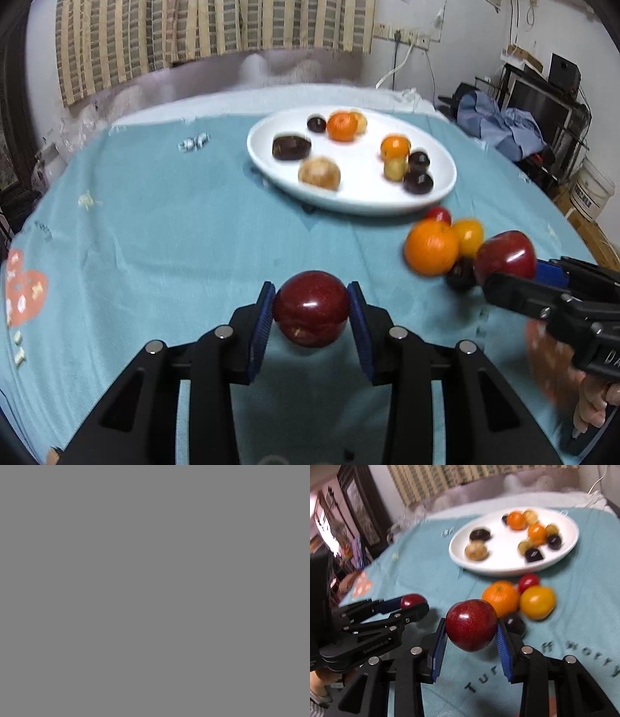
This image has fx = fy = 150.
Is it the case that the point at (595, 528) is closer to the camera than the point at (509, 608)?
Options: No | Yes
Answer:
No
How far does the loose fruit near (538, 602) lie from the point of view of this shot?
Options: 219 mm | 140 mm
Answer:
140 mm
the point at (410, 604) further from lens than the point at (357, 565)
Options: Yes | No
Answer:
No
